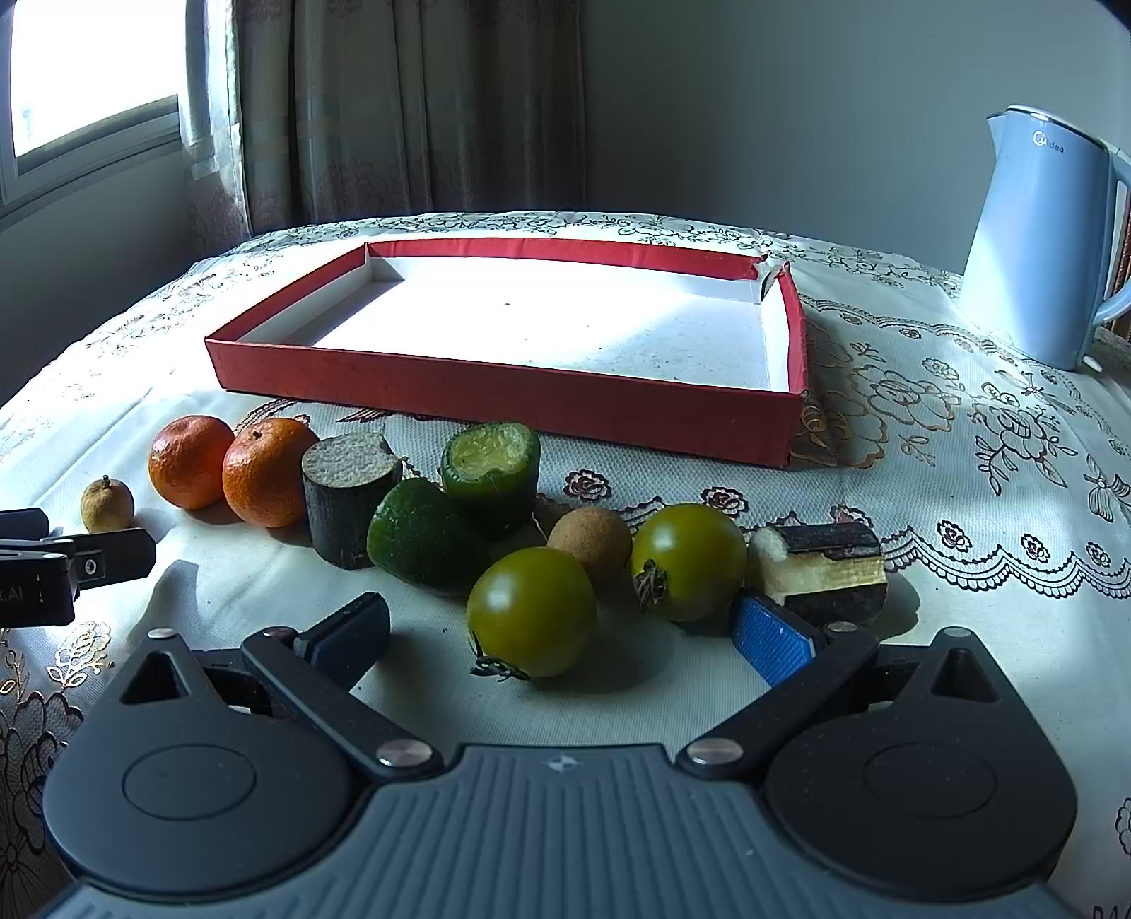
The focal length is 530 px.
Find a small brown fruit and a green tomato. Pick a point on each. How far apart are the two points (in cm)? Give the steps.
Small brown fruit: at (594, 534), depth ≈ 15.2 cm
Green tomato: at (531, 607), depth ≈ 12.5 cm
Offset across the image ≈ 2.2 cm
Depth offset = 15.2 - 12.5 = 2.7 cm
Total distance = sqrt(offset across the image^2 + depth offset^2) = sqrt(2.2^2 + 2.7^2) = 3.5 cm
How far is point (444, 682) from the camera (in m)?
0.138
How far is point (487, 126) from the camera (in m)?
0.942
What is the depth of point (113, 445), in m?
0.232
